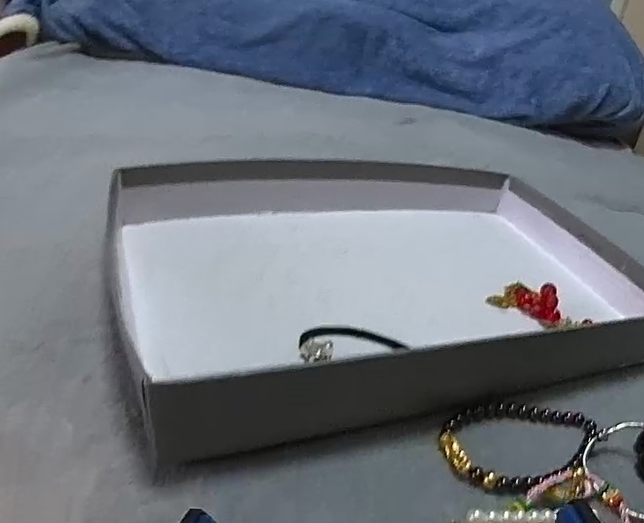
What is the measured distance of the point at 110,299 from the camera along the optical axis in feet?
0.770

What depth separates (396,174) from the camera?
14.20 inches

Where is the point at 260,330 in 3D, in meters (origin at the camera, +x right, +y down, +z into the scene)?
(-0.027, 0.030, 0.226)

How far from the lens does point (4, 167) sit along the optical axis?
369mm

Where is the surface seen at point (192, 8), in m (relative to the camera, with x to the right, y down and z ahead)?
(-0.257, -0.500, 0.901)

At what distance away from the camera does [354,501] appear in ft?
0.501

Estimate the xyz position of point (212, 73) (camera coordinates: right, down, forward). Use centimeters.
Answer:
(-19.2, -33.1, 84.9)

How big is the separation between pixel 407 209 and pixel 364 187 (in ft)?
0.133

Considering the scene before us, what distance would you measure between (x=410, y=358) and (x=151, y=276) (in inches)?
5.72

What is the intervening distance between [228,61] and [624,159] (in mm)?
795

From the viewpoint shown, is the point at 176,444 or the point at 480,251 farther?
the point at 480,251

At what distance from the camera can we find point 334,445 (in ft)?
0.567

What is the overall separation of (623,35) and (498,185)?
3.092ft

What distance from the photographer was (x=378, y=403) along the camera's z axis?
0.173m

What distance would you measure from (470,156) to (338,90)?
1.404 ft

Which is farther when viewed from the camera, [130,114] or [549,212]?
[130,114]

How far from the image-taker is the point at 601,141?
3.393ft

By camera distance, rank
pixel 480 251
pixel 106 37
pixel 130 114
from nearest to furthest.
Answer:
1. pixel 480 251
2. pixel 130 114
3. pixel 106 37

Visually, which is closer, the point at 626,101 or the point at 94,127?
the point at 94,127

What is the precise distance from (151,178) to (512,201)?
268 mm

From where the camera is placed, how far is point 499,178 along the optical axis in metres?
0.394

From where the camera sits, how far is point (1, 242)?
0.879 feet

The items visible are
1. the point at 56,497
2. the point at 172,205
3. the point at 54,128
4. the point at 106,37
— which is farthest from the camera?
the point at 106,37
